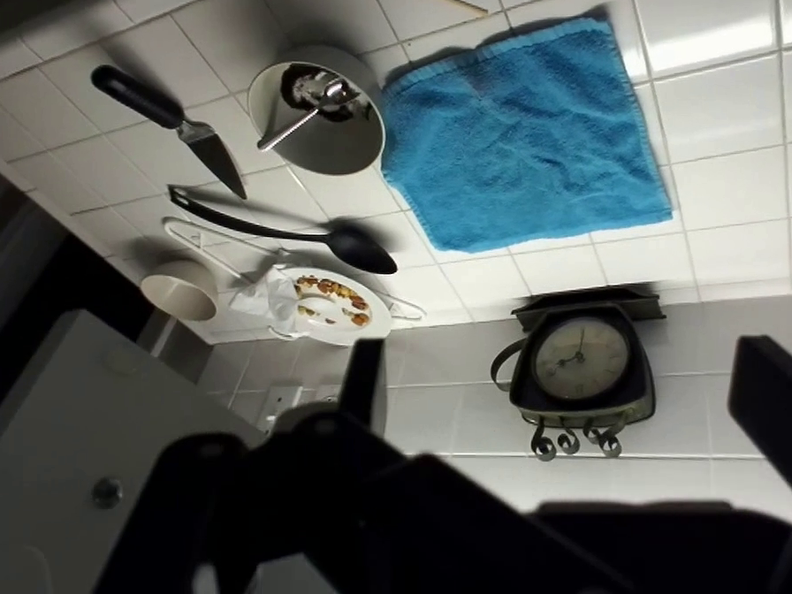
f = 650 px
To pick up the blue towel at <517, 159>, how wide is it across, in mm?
Roughly 302 mm.
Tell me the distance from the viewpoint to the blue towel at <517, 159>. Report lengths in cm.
Its depth is about 73.8 cm.
